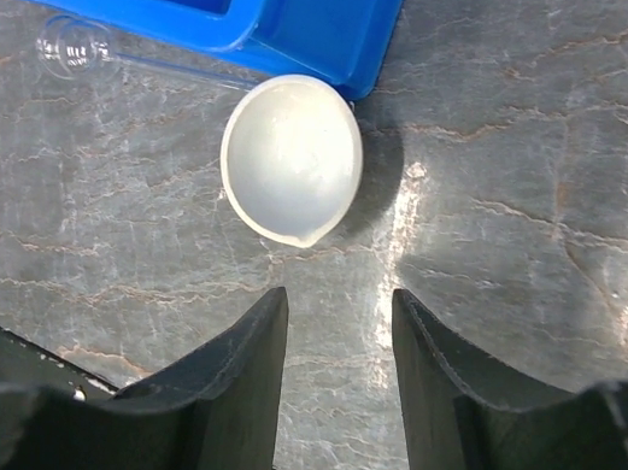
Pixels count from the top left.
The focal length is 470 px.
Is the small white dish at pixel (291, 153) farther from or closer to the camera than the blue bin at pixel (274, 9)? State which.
farther
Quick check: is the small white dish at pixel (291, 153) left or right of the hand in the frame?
left
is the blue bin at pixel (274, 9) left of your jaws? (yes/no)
yes
